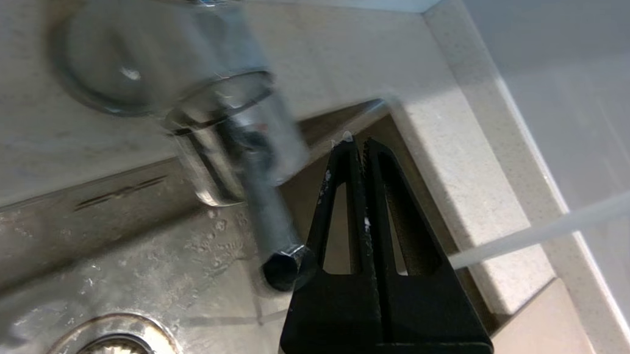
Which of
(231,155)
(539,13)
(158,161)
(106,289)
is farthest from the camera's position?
(539,13)

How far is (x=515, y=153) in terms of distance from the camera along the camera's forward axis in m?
0.48

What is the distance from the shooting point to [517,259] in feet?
1.36

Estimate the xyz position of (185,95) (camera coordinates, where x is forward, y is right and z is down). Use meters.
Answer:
(0.147, -0.048, -0.030)

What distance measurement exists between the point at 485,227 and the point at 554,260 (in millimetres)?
151

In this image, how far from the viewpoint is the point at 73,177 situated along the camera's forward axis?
0.19 m

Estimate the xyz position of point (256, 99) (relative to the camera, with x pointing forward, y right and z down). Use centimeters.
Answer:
(15.5, -2.3, -3.0)

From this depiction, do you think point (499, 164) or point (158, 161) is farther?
point (499, 164)

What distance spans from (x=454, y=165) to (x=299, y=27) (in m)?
0.21

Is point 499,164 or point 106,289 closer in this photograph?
point 106,289

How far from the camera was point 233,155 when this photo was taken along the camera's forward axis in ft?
0.49

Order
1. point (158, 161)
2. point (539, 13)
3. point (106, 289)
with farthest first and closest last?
point (539, 13) > point (106, 289) > point (158, 161)

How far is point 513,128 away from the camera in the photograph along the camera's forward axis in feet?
1.57

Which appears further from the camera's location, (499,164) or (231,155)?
(499,164)

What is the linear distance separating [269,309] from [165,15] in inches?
14.95

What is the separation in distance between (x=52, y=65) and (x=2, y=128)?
0.04 m

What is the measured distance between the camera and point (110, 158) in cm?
20.3

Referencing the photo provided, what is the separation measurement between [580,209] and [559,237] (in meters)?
0.05

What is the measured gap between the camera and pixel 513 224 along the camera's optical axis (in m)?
0.44

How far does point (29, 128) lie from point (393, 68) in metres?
0.33

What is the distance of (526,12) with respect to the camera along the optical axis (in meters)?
0.45

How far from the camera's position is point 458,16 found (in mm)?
489

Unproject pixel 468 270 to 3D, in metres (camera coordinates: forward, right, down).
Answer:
(0.392, 0.153, 0.094)
